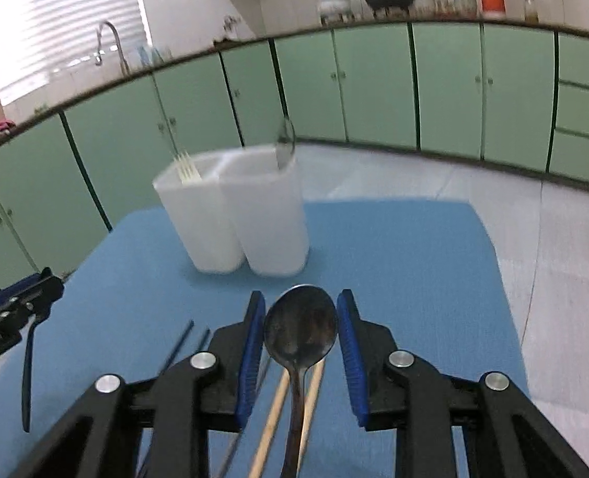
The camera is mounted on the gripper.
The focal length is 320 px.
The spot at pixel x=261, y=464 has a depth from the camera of 0.19 metres.
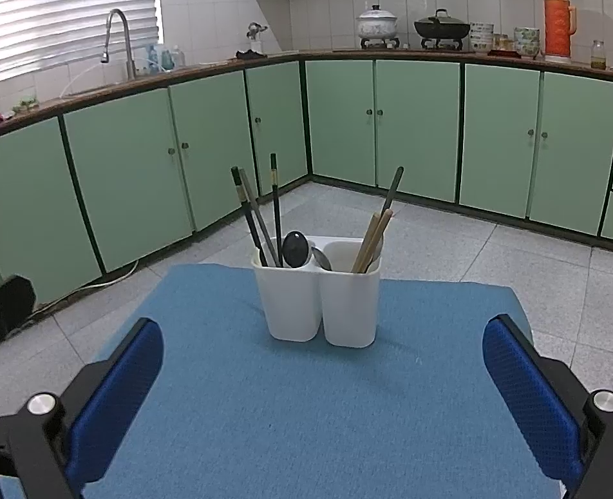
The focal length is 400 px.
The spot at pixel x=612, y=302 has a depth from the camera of 1.18 metres.
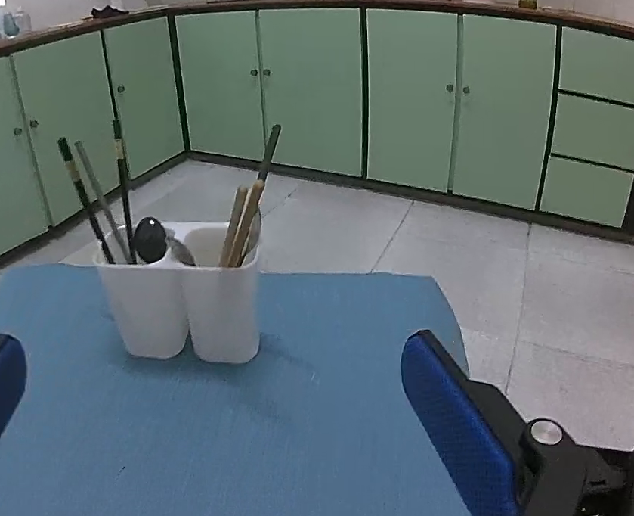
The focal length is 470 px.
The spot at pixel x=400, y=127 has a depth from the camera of 1.78 metres.
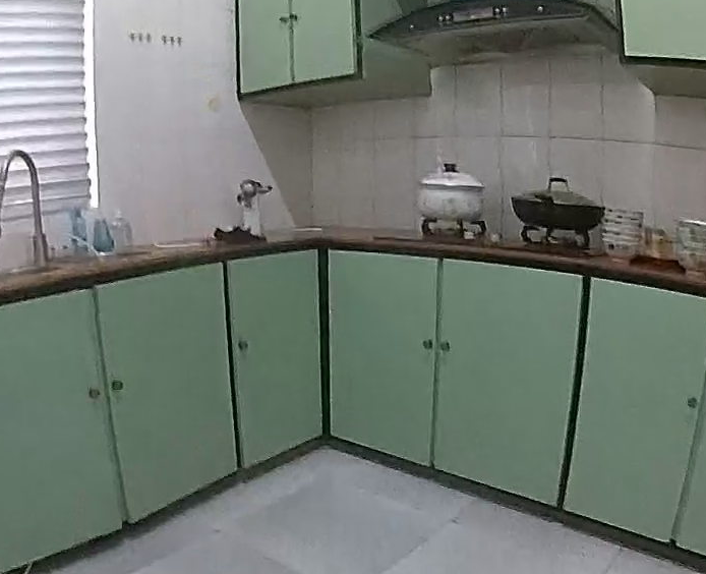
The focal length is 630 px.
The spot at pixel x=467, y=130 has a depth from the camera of 2.46 metres.
